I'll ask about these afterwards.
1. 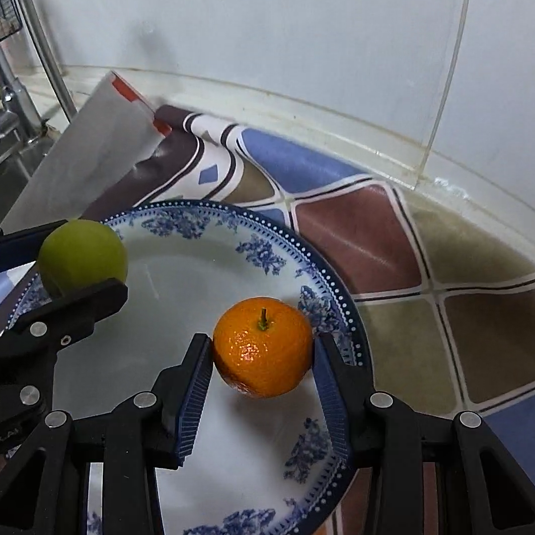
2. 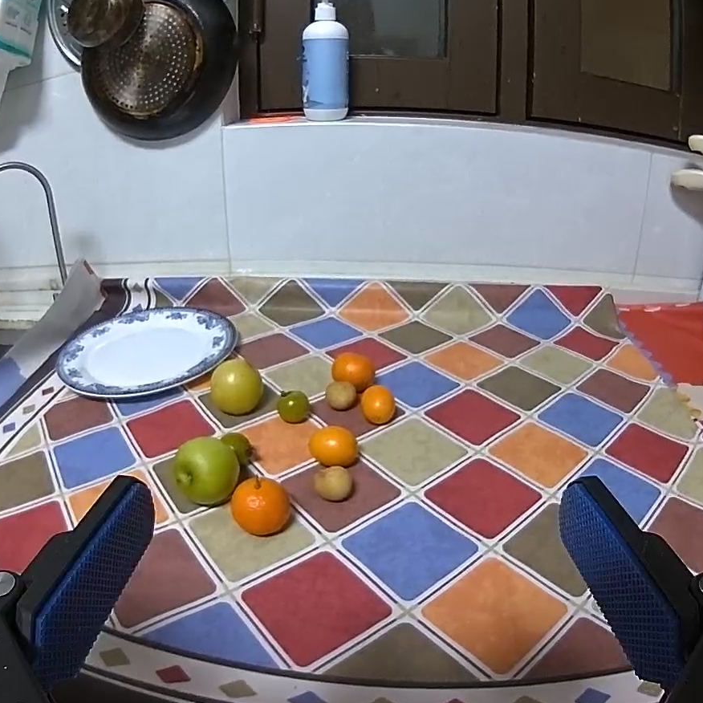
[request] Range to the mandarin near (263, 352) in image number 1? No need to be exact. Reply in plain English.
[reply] The mandarin near (263, 352) in image number 1 appears at a camera distance of 10 centimetres.
